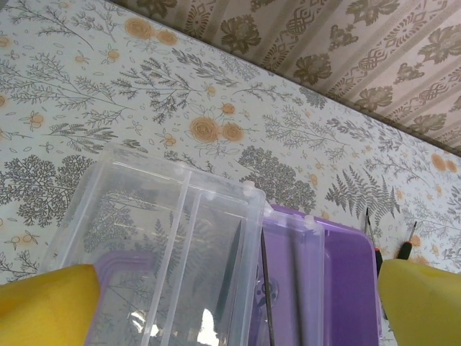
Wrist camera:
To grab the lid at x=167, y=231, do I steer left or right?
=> left
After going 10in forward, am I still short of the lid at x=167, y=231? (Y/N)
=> N
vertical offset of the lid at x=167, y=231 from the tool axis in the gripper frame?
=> down: 4.8in
